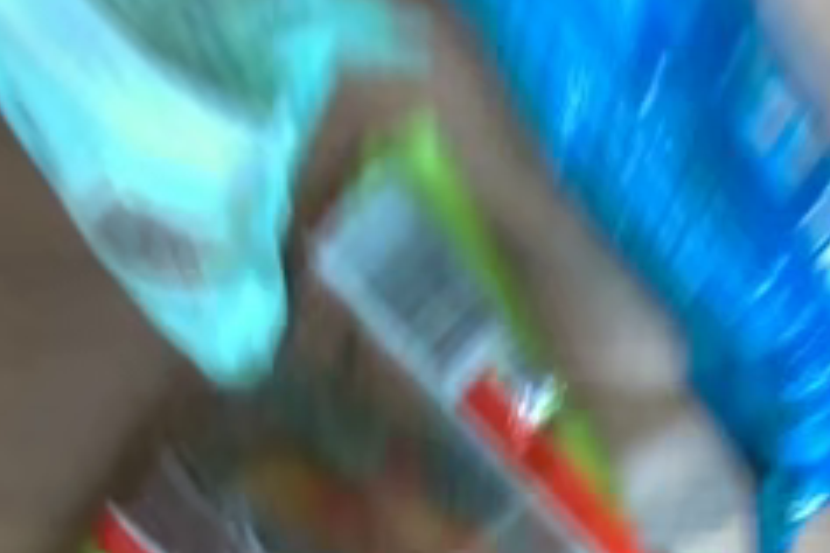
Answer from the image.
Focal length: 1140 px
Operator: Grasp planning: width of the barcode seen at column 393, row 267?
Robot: It measures about 0.021 meters.
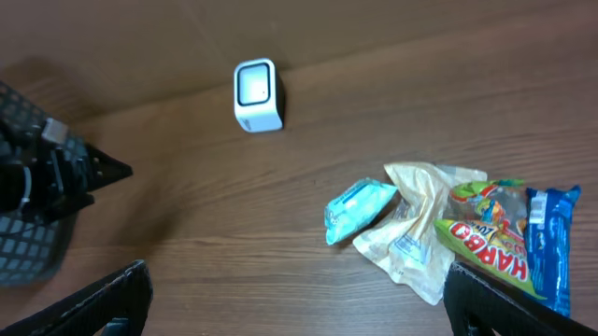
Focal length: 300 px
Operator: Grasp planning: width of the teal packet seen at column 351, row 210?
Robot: It measures about 0.059 meters.
